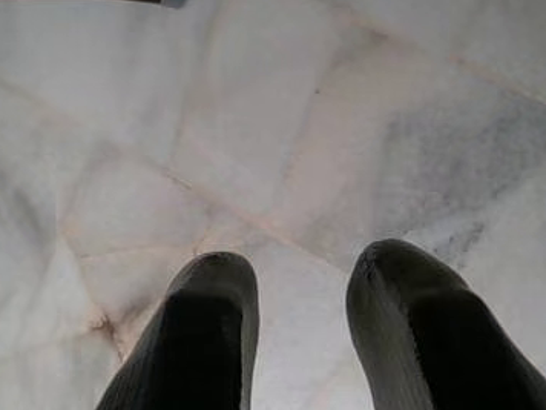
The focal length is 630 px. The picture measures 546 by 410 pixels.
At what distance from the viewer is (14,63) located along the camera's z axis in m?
0.87

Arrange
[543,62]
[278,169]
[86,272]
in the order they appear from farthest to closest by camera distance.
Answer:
[86,272] > [278,169] > [543,62]

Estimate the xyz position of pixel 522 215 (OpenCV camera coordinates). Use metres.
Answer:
(0.255, 0.011, 0.647)

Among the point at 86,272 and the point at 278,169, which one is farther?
the point at 86,272

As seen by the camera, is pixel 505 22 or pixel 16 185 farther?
pixel 16 185

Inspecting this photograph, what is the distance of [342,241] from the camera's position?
70.7 centimetres

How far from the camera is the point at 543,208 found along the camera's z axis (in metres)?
0.64

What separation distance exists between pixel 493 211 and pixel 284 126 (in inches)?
9.75

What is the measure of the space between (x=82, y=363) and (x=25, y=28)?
0.47 m

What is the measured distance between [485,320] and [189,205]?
71.3 cm

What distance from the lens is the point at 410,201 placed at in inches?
26.85

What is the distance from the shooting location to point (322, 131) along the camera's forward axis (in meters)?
0.71

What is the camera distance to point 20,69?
86.3cm

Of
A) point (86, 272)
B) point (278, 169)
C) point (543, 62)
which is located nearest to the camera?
point (543, 62)

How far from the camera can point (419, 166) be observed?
67.8 cm

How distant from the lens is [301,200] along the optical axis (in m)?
0.72

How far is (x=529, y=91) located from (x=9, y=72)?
67.3 centimetres

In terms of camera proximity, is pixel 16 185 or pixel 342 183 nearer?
pixel 342 183

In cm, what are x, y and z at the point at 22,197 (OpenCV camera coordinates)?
(-35.3, -1.1, 86.5)

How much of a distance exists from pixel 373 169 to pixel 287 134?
0.355 feet

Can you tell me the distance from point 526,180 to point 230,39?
37.0 cm

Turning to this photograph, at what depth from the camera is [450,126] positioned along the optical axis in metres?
0.67

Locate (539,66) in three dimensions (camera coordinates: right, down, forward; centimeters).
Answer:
(26.8, -13.9, 64.0)
